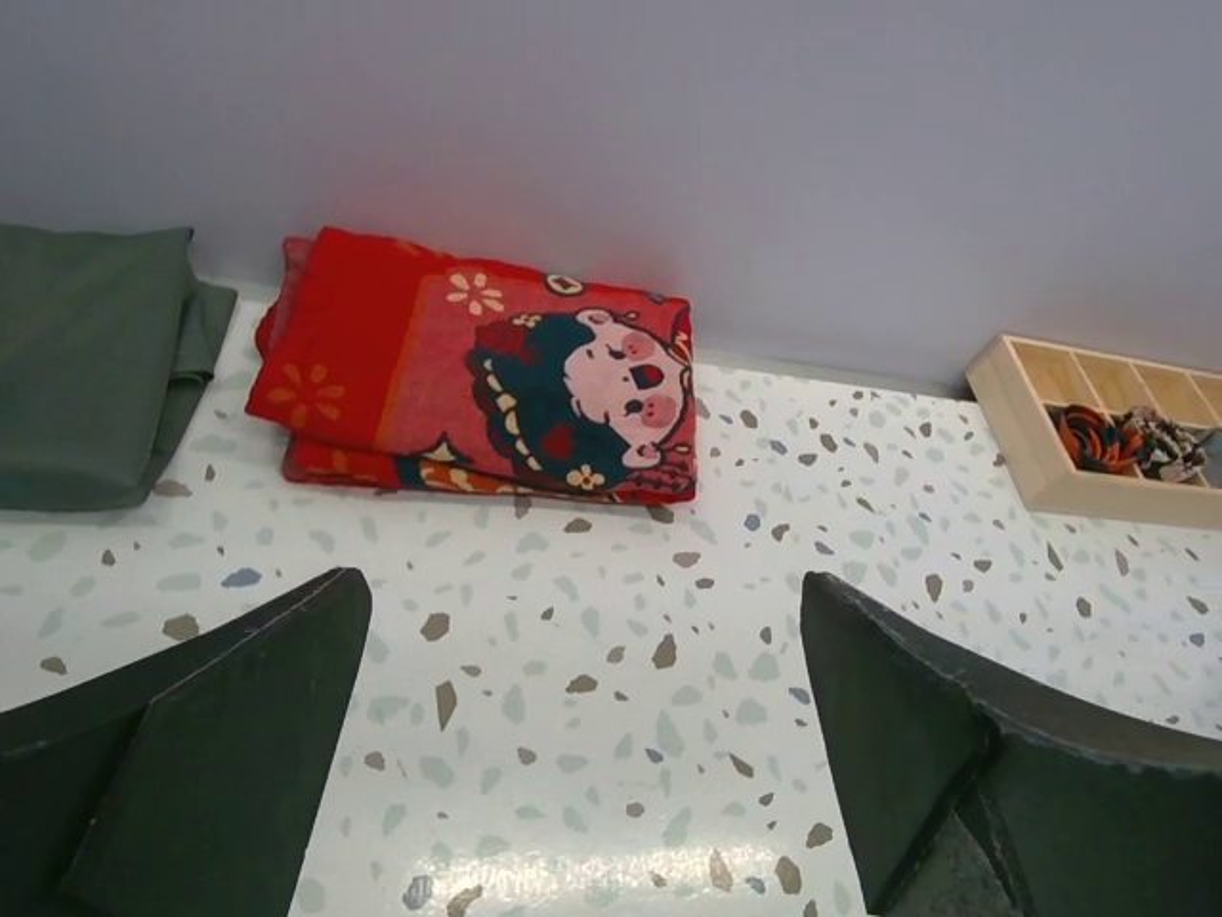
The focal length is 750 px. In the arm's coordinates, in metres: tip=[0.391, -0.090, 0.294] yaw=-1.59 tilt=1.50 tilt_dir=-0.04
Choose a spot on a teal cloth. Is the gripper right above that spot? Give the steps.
Teal cloth: at (111, 333)
Spot straight below the gripper: (448, 851)
Error right in the image ≈ -0.236 m
Error up in the image ≈ 0.260 m
Image right, in the arm's axes = (cos(yaw), sin(yaw)) = (cos(-1.59), sin(-1.59)) = (-0.019, -1.000)
Image up, in the arm's axes = (-sin(yaw), cos(yaw)) = (1.000, -0.019)
Move = error right × image right + error up × image up = -0.236 × (-0.019, -1.000) + 0.260 × (1.000, -0.019) = (0.264, 0.231) m
Target = tip + move = (0.391, -0.090) + (0.264, 0.231) = (0.655, 0.141) m
Distance to move = √(0.264² + 0.231²) = 0.351 m
Lined up (within 0.02 m)? 0.351 ≥ 0.02, so no
